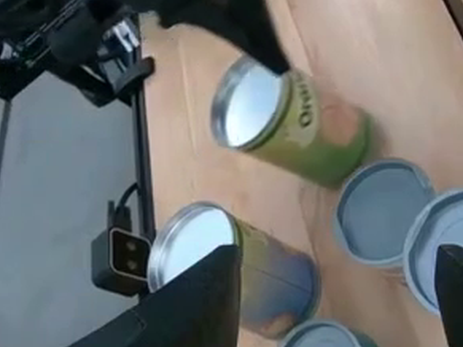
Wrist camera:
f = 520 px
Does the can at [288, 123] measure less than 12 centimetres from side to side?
yes
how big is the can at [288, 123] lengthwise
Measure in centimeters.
11.5 centimetres end to end.
